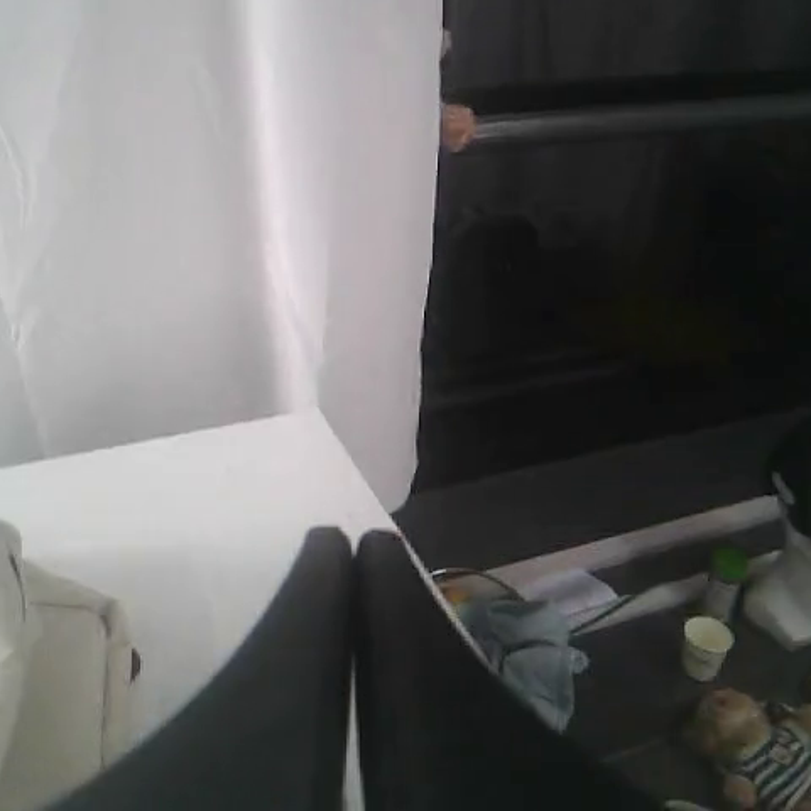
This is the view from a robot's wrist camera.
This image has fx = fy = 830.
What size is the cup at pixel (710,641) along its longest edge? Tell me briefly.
Lengthwise, the cup at pixel (710,641) comes in at around 0.10 m.
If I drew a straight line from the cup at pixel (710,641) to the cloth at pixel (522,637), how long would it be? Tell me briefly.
From the cup at pixel (710,641) to the cloth at pixel (522,637) it is 0.31 m.
